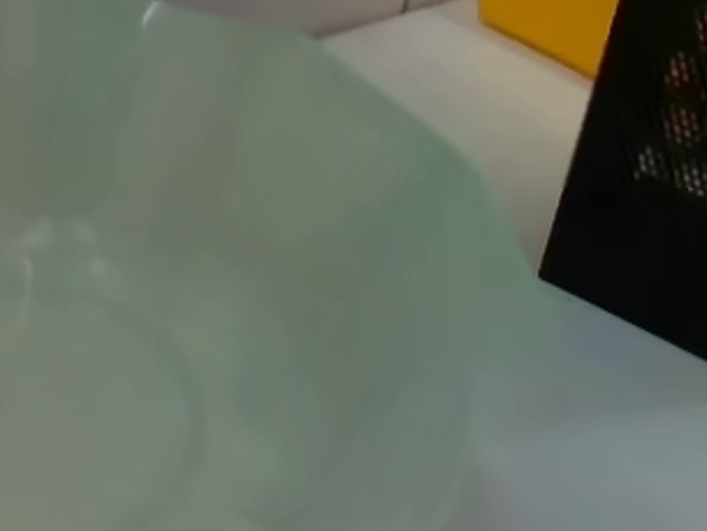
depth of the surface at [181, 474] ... 31.0 cm
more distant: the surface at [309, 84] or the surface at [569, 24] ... the surface at [569, 24]
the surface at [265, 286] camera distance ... 35.3 cm
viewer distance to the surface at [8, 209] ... 36.6 cm
